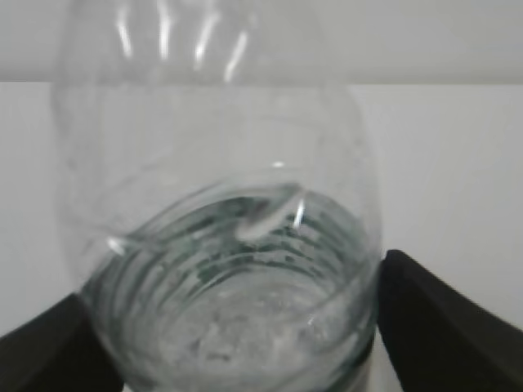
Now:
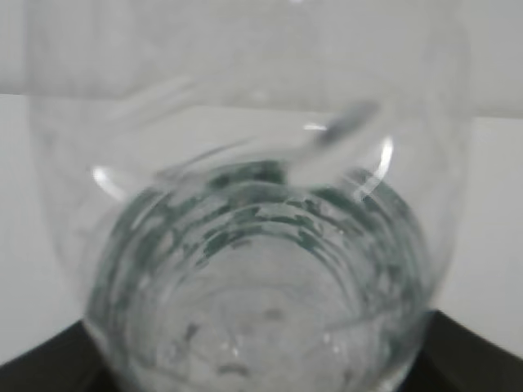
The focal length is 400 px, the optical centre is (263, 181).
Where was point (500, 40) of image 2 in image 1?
out of view
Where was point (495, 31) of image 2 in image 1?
out of view
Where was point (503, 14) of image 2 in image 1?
out of view
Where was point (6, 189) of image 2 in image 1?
out of view
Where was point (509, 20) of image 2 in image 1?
out of view
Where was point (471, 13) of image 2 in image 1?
out of view
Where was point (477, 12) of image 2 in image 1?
out of view
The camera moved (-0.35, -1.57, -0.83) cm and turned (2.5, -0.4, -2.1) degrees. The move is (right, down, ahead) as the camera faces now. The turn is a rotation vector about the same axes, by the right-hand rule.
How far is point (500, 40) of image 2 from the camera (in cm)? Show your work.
Same point in image 1: out of view, so can't triangulate
Depth by eye: about 31.8 cm
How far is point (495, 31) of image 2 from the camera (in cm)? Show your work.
Same point in image 1: out of view, so can't triangulate
Depth by eye: about 31.5 cm
